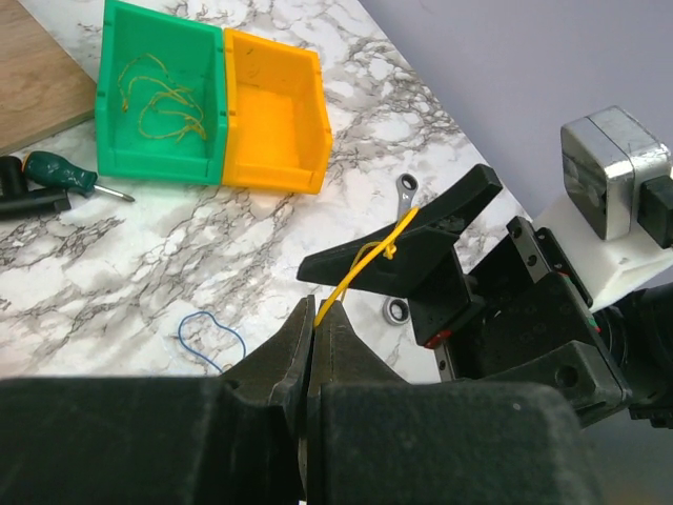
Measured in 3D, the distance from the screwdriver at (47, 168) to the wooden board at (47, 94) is 103 mm.
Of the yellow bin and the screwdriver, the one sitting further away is the yellow bin.
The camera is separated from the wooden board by 430 mm.
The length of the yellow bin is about 183 mm.
